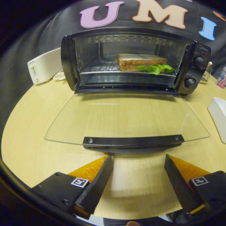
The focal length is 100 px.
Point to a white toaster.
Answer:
[43, 65]

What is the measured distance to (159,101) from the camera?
251 mm

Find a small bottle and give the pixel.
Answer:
(223, 75)

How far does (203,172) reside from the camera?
59mm

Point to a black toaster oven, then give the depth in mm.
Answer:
(197,67), 160 mm

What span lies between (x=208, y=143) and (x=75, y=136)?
0.950 feet

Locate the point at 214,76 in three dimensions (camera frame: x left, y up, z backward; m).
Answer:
(-0.899, 0.420, -0.540)

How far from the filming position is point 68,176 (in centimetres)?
7.6

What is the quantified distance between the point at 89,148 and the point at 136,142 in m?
0.07

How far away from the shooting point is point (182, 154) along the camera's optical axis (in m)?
0.14

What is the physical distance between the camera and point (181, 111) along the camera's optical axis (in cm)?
22.2

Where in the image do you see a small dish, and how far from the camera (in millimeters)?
(59, 75), 379 millimeters

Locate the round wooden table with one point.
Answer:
[28,134]

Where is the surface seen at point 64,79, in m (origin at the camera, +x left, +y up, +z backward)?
(0.211, 0.154, -0.369)

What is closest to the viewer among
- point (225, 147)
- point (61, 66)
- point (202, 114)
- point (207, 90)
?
point (225, 147)

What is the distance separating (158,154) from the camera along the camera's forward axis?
0.498 ft

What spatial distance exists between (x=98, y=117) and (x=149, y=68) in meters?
0.17

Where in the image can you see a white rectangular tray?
(225, 119)

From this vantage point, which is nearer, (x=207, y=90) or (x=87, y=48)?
(x=87, y=48)

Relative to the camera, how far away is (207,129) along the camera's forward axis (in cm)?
17.5

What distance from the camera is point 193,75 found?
0.18 metres

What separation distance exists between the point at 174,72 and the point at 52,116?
1.088ft

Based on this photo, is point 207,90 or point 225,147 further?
point 207,90
